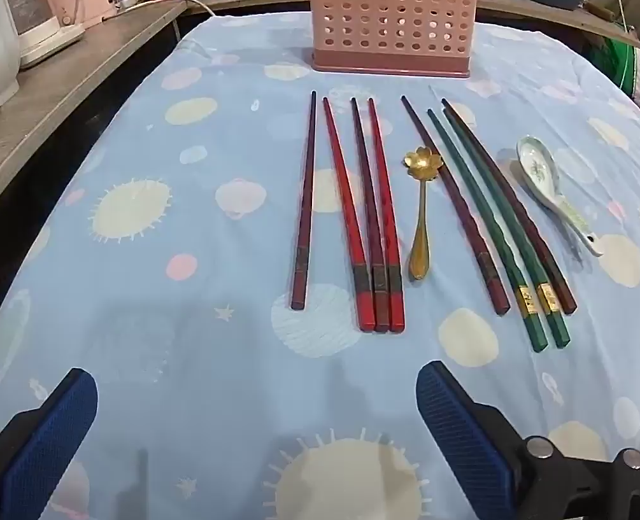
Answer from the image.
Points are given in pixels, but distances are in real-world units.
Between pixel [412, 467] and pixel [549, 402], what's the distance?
7.9 cm.
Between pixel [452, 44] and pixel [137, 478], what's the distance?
46.9 cm.
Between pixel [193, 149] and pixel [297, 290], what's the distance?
16.8 cm.
